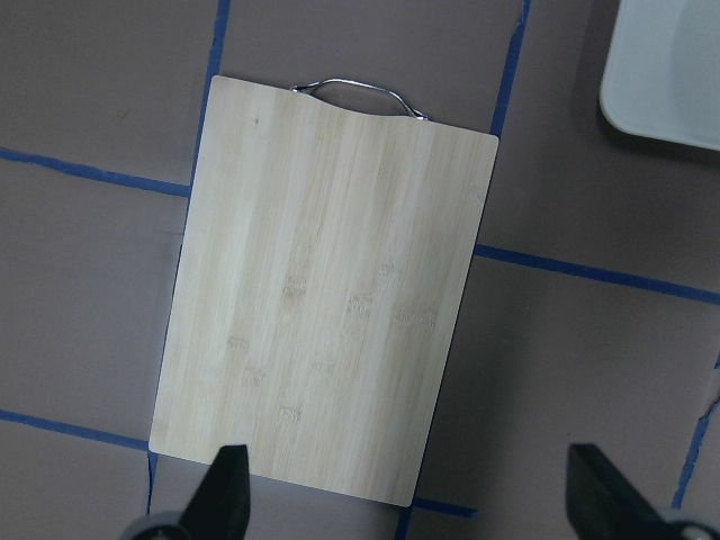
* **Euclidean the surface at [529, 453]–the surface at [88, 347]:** 0.41 meters
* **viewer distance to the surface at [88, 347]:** 0.47 meters
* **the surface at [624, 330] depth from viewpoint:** 0.45 meters
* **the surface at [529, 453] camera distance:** 0.47 meters
